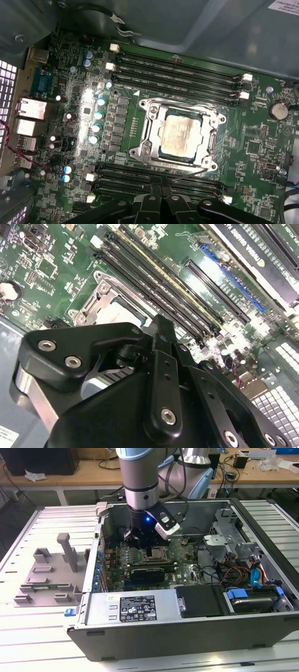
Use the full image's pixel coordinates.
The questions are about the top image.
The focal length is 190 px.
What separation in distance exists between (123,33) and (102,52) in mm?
34

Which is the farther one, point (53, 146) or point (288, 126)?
point (288, 126)

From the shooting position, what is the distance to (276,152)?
224 mm

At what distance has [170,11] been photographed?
0.144 m

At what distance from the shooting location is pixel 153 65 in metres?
0.210

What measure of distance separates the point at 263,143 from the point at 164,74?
0.483ft

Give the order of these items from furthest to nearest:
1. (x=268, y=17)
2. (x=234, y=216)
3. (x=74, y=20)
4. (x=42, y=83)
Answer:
(x=42, y=83) → (x=74, y=20) → (x=268, y=17) → (x=234, y=216)

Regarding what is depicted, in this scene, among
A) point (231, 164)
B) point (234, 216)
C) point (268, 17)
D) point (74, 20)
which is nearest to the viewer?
point (234, 216)

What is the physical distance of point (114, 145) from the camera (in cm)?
20.3

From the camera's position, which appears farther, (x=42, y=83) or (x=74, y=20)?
(x=42, y=83)

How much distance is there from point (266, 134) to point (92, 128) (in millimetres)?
206

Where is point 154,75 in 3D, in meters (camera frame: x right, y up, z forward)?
(0.006, 0.044, 0.209)

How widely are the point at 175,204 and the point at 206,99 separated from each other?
0.139 m

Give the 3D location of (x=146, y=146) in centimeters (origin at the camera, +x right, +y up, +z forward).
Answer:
(-0.2, -3.5, 20.5)

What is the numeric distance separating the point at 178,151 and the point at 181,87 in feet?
0.239

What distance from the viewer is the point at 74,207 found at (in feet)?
0.641

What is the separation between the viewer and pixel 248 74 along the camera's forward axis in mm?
202

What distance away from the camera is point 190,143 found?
8.13 inches

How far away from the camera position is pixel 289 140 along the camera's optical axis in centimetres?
22.6

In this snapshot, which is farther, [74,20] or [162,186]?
[74,20]

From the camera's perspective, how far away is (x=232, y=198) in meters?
0.199

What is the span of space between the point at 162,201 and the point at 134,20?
0.495ft

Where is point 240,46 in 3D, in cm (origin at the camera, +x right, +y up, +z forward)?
(8.5, 6.3, 17.0)
